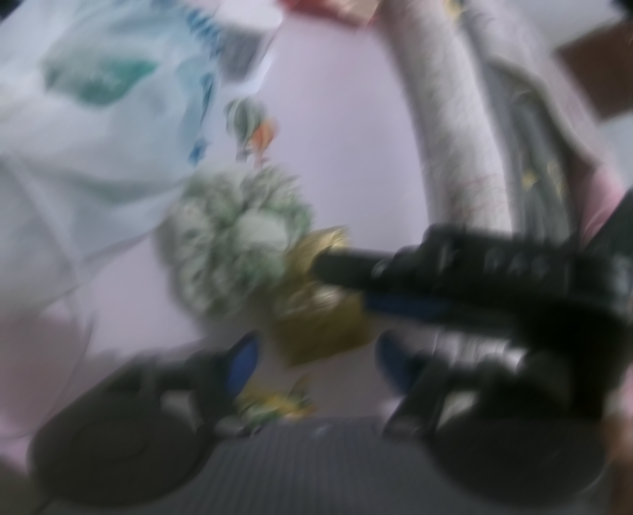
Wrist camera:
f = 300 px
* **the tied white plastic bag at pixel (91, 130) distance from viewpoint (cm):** 7.5
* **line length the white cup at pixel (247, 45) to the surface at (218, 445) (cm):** 19.8
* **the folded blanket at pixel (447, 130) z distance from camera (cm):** 22.3
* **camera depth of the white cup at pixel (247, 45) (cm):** 13.9
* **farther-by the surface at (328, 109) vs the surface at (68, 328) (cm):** 8.7
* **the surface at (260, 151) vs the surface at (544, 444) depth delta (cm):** 14.1
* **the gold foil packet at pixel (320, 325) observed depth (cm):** 16.6
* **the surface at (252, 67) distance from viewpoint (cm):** 16.6
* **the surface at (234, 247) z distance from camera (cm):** 14.6
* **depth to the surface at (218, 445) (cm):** 5.4
